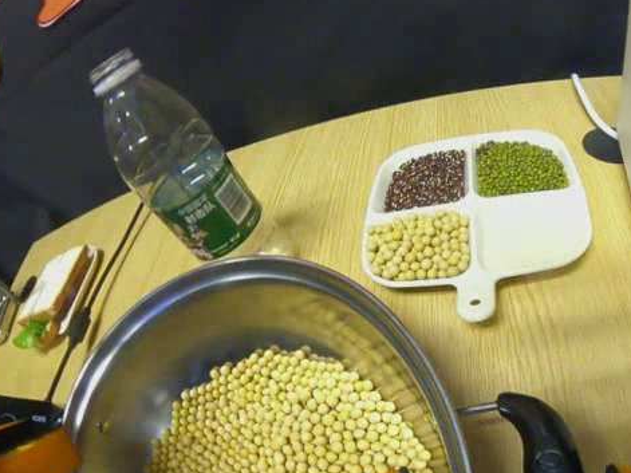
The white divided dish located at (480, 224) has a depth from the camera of 28.4 centimetres.
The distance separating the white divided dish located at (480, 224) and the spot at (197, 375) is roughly 23.7 centimetres.
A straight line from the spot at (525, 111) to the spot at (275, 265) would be 32.4 centimetres long.
